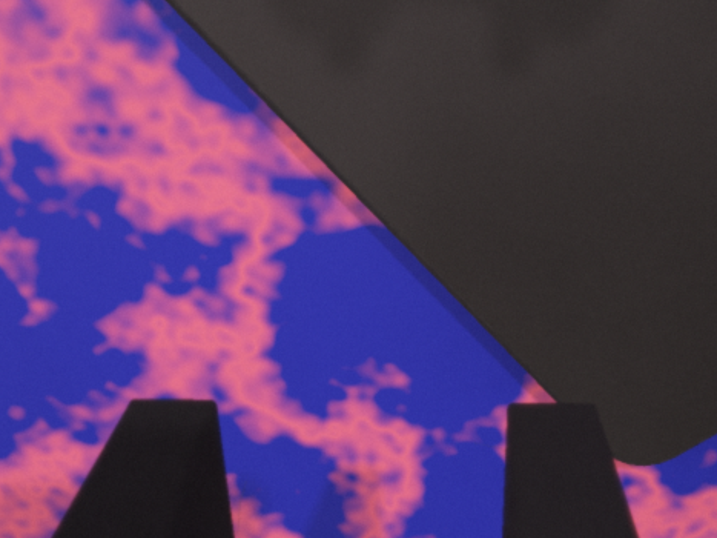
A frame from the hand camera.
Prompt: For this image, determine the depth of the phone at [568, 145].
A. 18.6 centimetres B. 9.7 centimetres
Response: A

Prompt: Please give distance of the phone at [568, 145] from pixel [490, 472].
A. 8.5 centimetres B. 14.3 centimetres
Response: A

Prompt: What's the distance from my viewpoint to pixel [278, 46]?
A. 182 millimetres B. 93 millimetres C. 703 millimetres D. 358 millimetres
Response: A

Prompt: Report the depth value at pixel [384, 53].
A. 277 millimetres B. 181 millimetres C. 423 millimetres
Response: B

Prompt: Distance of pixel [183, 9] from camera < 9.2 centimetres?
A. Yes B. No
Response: B

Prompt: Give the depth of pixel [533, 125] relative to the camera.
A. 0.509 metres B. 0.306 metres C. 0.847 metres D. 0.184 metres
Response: D

